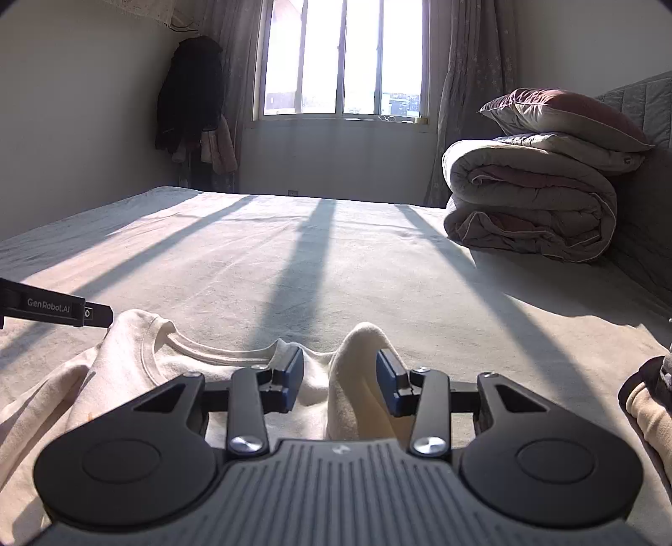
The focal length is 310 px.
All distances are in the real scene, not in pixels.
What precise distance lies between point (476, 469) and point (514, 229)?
78.2 cm

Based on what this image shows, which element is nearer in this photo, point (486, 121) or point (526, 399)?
point (526, 399)

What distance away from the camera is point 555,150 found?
605 mm

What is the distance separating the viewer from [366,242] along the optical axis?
0.697m

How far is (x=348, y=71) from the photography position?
6.867 feet

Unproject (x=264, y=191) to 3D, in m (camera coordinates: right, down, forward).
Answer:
(-0.594, -0.703, 2.413)

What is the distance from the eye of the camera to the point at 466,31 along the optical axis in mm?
1552

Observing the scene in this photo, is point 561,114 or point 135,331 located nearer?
point 135,331

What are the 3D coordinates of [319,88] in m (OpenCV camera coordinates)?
(-0.149, -1.526, 2.180)

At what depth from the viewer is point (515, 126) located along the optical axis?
0.897m

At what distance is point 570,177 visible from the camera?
60.7cm

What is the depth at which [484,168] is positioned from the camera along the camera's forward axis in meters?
0.670

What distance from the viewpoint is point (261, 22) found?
6.225 feet

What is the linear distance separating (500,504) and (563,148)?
0.860 meters

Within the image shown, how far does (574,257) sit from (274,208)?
95.7 cm

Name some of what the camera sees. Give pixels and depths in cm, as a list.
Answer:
- rolled duvet [529,202]: 65.9 cm

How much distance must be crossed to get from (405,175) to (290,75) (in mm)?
1278

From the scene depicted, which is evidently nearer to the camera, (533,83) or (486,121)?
(533,83)
